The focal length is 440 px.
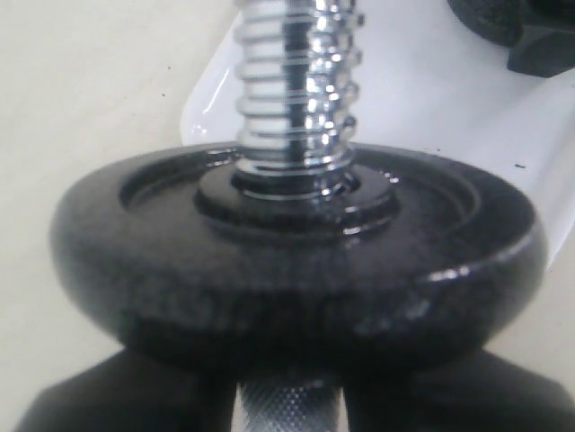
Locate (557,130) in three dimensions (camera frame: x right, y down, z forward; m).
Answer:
(0.132, -0.032, 0.218)

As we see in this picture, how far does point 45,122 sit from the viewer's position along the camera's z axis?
317mm

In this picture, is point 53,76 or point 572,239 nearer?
point 572,239

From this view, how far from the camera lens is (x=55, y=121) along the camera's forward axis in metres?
0.314

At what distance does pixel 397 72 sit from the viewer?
0.251 meters

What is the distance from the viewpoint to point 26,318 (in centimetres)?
27.7

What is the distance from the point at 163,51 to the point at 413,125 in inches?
6.93

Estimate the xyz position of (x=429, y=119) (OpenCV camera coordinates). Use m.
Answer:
(0.077, -0.041, 0.238)

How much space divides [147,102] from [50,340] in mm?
159

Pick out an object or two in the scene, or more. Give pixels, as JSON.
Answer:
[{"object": "bar", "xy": [296, 89]}]

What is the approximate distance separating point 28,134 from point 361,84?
0.777 ft

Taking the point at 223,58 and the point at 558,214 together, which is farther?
the point at 223,58

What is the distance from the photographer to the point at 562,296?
198 millimetres

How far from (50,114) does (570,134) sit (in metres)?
0.323

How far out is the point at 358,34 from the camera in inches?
10.44

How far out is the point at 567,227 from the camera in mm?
205

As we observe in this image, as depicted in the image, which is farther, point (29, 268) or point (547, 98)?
point (29, 268)

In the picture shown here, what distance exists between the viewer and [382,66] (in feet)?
0.835
